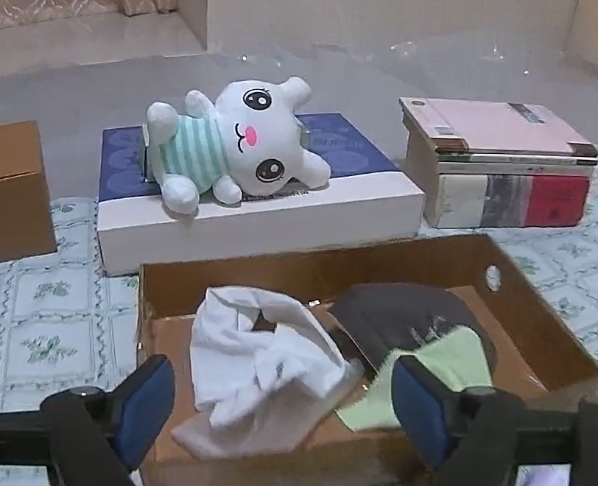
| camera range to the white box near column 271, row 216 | 56.2 cm |
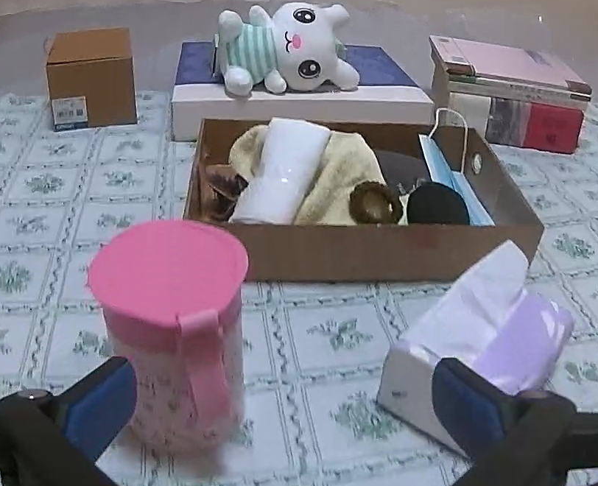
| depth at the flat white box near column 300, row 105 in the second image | 70.3 cm |
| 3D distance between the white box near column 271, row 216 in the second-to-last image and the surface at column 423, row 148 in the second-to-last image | 23.6 cm |
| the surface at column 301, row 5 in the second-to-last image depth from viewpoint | 133.8 cm |
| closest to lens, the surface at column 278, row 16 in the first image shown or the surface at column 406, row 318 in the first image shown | The surface at column 406, row 318 in the first image shown |
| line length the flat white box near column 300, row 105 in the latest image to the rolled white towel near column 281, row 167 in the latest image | 24.1 cm |
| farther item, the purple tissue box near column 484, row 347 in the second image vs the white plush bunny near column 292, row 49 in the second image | The white plush bunny |
